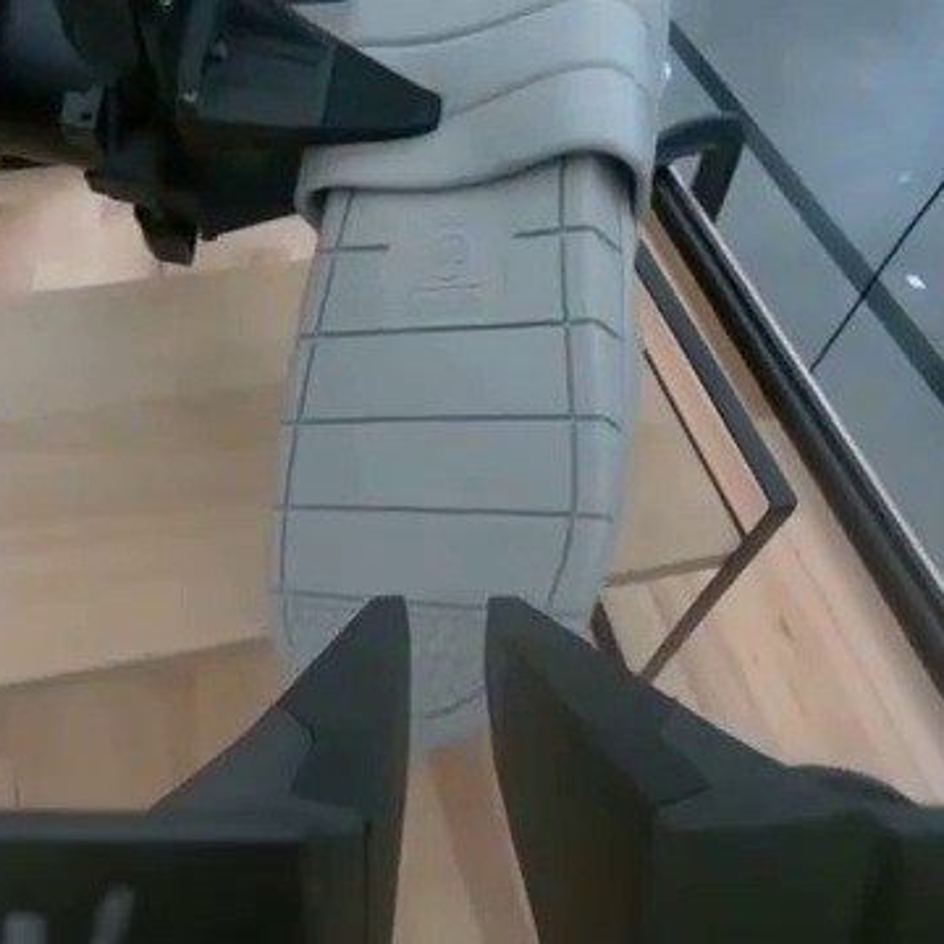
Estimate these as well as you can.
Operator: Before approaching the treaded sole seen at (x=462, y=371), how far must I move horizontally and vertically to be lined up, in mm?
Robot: Right by 12 mm; up by 0 mm
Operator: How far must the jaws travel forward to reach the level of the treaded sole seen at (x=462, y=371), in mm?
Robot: 134 mm
